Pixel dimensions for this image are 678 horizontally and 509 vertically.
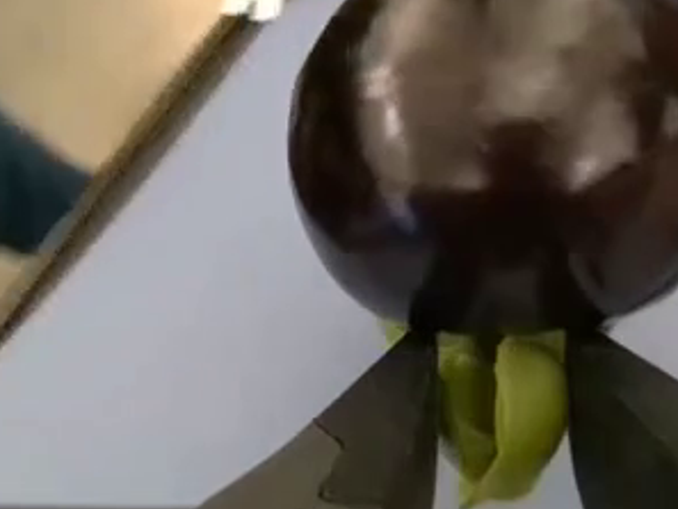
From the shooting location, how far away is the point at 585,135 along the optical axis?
0.074 meters

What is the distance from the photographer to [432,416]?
0.282 ft

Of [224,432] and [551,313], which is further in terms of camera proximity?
[224,432]

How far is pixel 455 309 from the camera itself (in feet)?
0.280

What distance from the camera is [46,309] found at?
198 millimetres

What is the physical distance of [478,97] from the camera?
0.076 metres

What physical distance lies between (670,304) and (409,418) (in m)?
0.101

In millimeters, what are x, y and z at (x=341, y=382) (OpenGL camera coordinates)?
(1, -28, -165)

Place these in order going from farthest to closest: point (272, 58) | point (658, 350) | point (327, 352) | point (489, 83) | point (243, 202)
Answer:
point (272, 58) → point (243, 202) → point (327, 352) → point (658, 350) → point (489, 83)

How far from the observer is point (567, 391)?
3.70 inches

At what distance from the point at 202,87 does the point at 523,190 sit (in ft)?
0.553

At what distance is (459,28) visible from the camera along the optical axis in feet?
0.259

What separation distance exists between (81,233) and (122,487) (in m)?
0.074

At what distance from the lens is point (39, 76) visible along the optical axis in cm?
142.9

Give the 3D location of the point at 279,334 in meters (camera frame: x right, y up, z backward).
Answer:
(-0.013, -0.019, -0.175)

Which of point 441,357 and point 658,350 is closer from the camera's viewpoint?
point 441,357

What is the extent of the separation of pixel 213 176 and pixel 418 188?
135 mm
